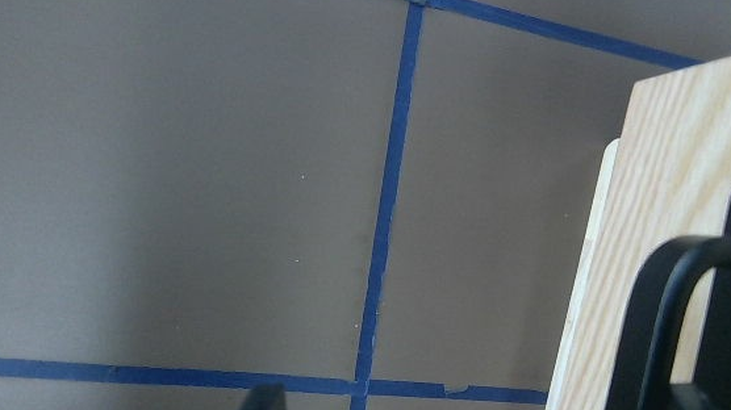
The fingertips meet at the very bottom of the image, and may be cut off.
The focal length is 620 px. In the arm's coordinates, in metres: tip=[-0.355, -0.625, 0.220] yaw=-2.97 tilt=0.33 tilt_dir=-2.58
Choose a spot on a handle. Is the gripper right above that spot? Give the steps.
Handle: at (651, 400)
Where the gripper would land: (344, 289)
Offset right in the picture ≈ 0.032 m
Offset up in the picture ≈ 0.007 m (as if seen from straight overhead; perspective puts the point's pixel below the landing spot)
Picture right, in the arm's axes = (cos(yaw), sin(yaw)) = (cos(-2.97), sin(-2.97)) = (-0.985, -0.171)
Picture up, in the arm's axes = (-sin(yaw), cos(yaw)) = (0.171, -0.985)
Move = offset right · picture right + offset up · picture up = 0.032 · (-0.985, -0.171) + 0.007 · (0.171, -0.985) = (-0.030, -0.012) m
Target = tip + move = (-0.355, -0.625) + (-0.030, -0.012) = (-0.385, -0.637) m
Distance to move = √((-0.030)² + (-0.012)²) = 0.032 m
Lined up (within 0.02 m)? 0.032 ≥ 0.02, so no
